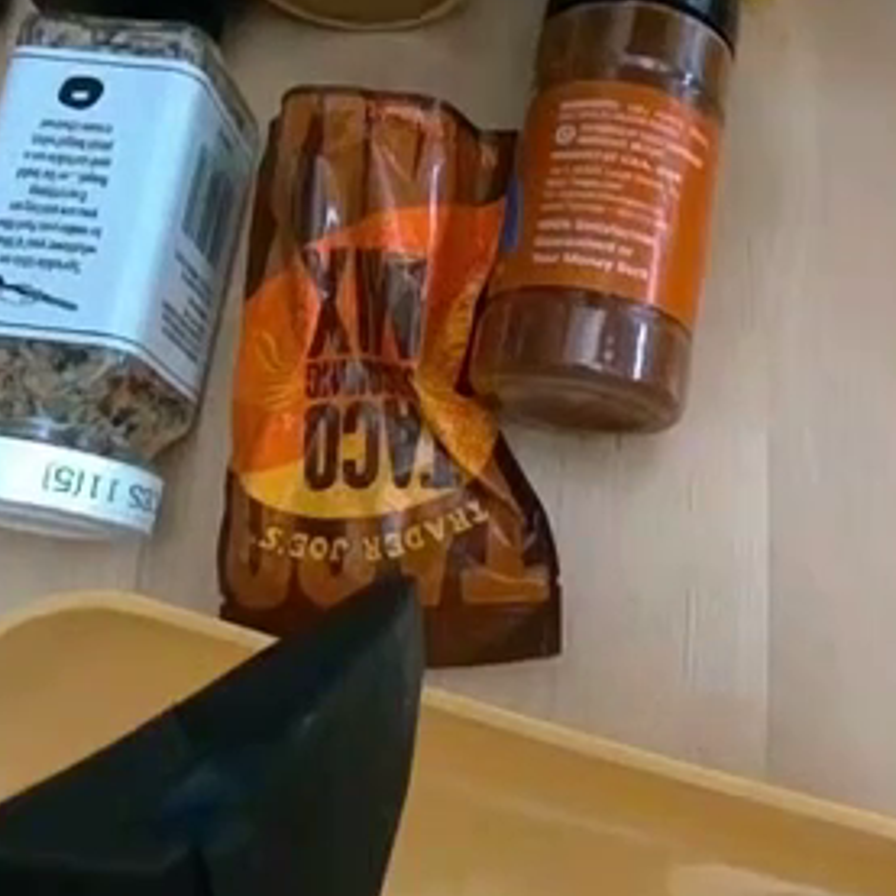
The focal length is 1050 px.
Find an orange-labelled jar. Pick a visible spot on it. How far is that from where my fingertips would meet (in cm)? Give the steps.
Where the fingertips would meet: at (677, 626), depth ≈ 10.9 cm
Orange-labelled jar: at (606, 185), depth ≈ 21.1 cm
Forward = object depth − fingertip depth = 21.1 − 10.9 = 10.2 cm
Right of the fingertips ≈ -0.4 cm
Down from the fingertips ≈ -7.1 cm
Distance = √(forward² + right² + down²) = √(10.2² + (-0.4)² + (-7.1)²) = 12.4 cm
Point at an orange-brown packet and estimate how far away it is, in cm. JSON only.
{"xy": [376, 383], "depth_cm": 21.9}
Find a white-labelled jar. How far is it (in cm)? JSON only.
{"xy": [76, 253], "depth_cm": 20.7}
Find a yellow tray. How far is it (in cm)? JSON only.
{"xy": [512, 768], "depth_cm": 21.9}
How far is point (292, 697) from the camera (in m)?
0.075
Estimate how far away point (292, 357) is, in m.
0.220
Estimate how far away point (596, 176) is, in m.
0.212
